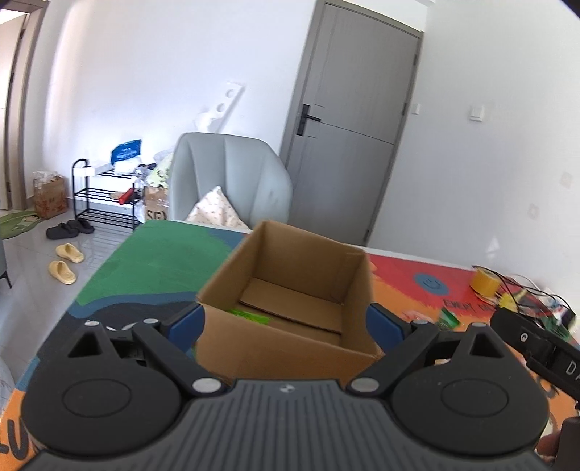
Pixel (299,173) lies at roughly 192 centimetres from the camera.
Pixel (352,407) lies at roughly 5 centimetres from the camera.
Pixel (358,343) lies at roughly 26 centimetres from the camera.
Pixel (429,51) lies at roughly 138 centimetres from the camera.
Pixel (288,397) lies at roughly 6 centimetres from the camera.
